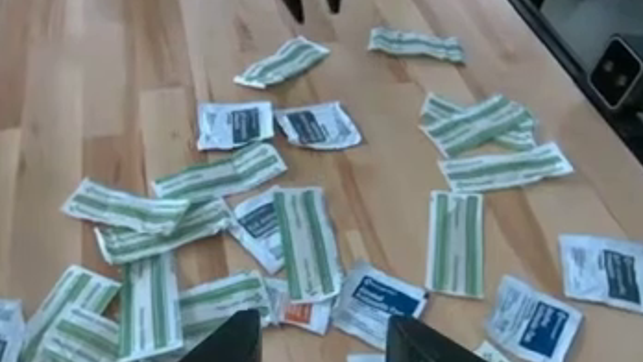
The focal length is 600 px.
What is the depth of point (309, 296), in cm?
35.3
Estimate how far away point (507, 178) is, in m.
0.423
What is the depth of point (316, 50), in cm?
50.9
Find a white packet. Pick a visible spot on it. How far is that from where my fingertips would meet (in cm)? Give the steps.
Where the fingertips would meet: at (336, 349), depth ≈ 11.0 cm
White packet: at (533, 324), depth ≈ 34.8 cm
Forward = object depth - fingertip depth = 34.8 - 11.0 = 23.8 cm
Right of the fingertips ≈ 13.7 cm
Down from the fingertips ≈ 2.7 cm
Straight-line distance = √(forward² + right² + down²) = √(23.8² + 13.7² + 2.7²) = 27.6 cm
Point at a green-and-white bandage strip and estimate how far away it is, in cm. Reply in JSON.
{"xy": [300, 54], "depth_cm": 50.3}
